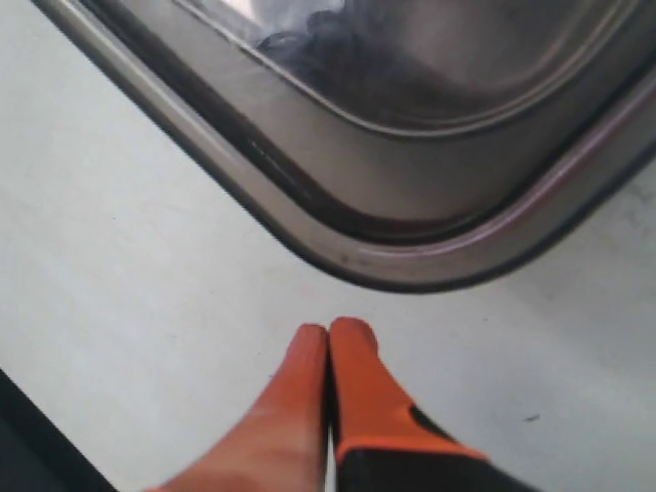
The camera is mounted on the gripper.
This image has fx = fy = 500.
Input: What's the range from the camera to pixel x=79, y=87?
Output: The range from the camera to pixel x=79, y=87 is 23.1 cm.
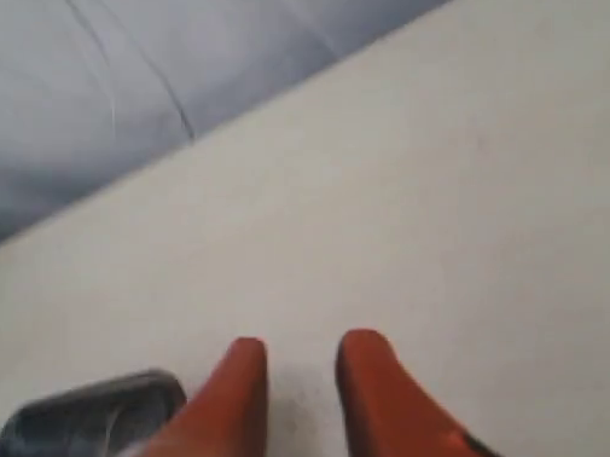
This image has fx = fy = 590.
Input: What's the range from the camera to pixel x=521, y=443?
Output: The range from the camera to pixel x=521, y=443 is 33.9 cm.
